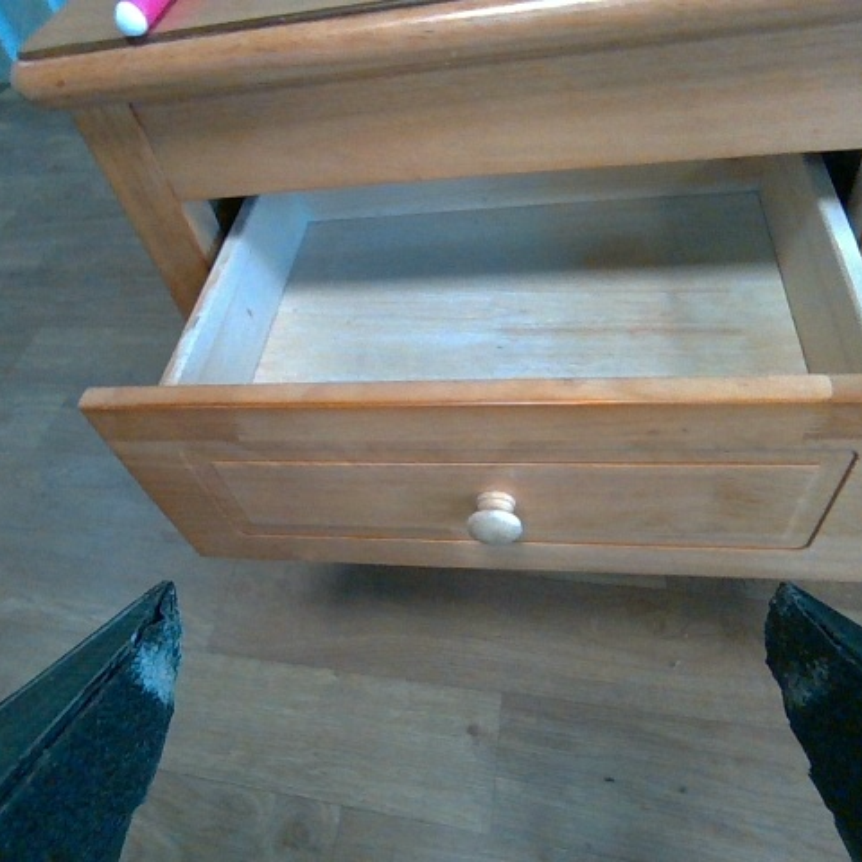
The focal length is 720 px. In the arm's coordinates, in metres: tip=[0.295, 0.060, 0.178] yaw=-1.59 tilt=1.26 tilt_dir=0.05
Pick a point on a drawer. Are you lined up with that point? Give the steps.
Drawer: at (347, 404)
Spot straight below the gripper: below the picture
Gap right in the picture ≈ -0.054 m
Gap up in the picture ≈ 0.156 m
Picture right, in the arm's axes = (cos(yaw), sin(yaw)) = (cos(-1.59), sin(-1.59)) = (-0.019, -1.000)
Picture up, in the arm's axes = (-sin(yaw), cos(yaw)) = (1.000, -0.019)
Move = gap right × picture right + gap up × picture up = -0.054 × (-0.019, -1.000) + 0.156 × (1.000, -0.019) = (0.157, 0.051) m
Goal = tip + move = (0.295, 0.060) + (0.157, 0.051) = (0.452, 0.111) m
Length of the move = √(0.157² + 0.051²) = 0.165 m
Lined up (within 0.02 m)? 0.165 ≥ 0.02, so no
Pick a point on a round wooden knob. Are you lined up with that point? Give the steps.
Round wooden knob: at (494, 525)
Spot straight below the gripper: below the picture
Gap right in the picture ≈ -0.003 m
Gap up in the picture ≈ 0.141 m
Picture right, in the arm's axes = (cos(yaw), sin(yaw)) = (cos(-1.59), sin(-1.59)) = (-0.019, -1.000)
Picture up, in the arm's axes = (-sin(yaw), cos(yaw)) = (1.000, -0.019)
Move = gap right × picture right + gap up × picture up = -0.003 × (-0.019, -1.000) + 0.141 × (1.000, -0.019) = (0.141, 0.000) m
Goal = tip + move = (0.295, 0.060) + (0.141, 0.000) = (0.436, 0.060) m
Length of the move = √(0.141² + 0.000²) = 0.141 m
Lined up (within 0.02 m)? 0.141 ≥ 0.02, so no
